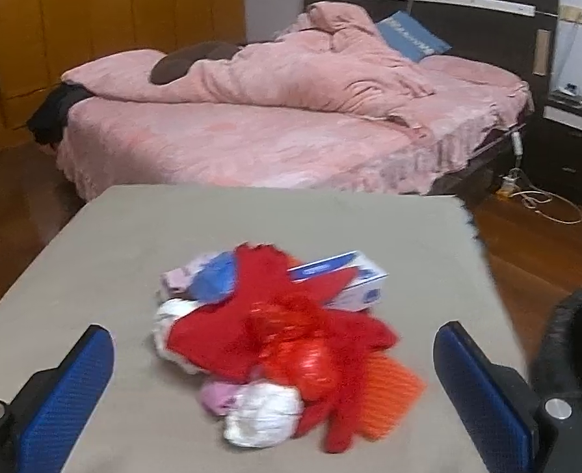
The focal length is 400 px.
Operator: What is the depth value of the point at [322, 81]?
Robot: 1126 mm
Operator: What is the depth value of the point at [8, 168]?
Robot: 2108 mm
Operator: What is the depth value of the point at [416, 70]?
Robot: 1468 mm
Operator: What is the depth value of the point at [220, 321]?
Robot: 290 mm
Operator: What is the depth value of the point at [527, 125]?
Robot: 1695 mm
